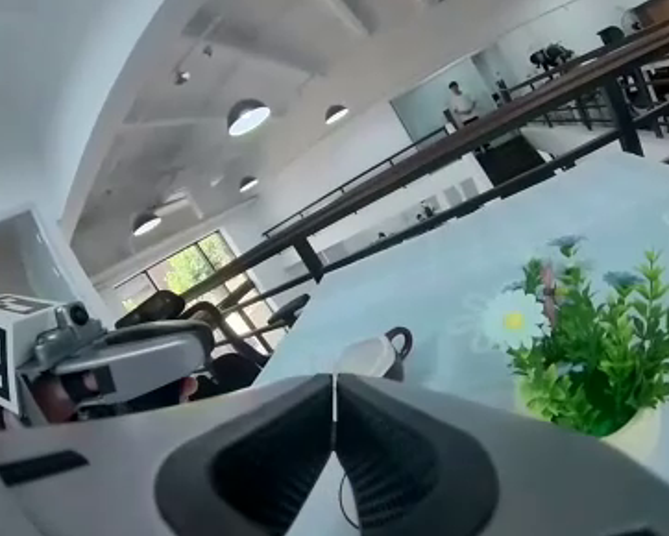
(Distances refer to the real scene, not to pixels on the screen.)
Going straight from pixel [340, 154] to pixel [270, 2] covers 3.36 m.
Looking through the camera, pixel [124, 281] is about 4.70 m away.
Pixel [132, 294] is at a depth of 4.84 m.
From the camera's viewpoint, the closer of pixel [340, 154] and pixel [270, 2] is pixel [270, 2].
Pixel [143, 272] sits 4.92 m from the camera.
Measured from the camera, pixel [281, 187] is 6.21 m away.
